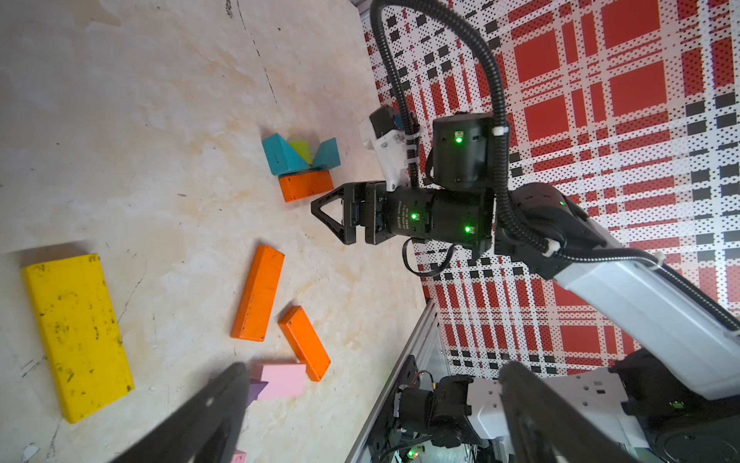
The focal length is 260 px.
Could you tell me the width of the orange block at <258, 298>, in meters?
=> Roughly 0.03 meters.
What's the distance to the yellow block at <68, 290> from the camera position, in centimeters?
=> Estimated at 15 centimeters.
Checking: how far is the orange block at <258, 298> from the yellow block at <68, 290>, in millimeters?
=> I'd say 129 millimeters.
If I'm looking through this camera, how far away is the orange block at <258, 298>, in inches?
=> 10 inches from the camera.
